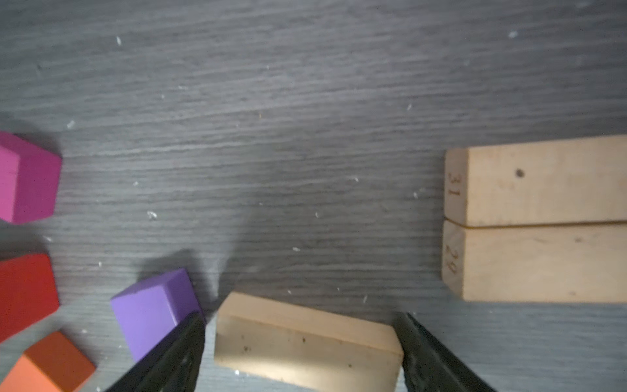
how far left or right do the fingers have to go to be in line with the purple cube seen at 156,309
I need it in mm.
60mm to the left.
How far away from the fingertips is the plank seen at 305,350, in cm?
About 1.0cm.
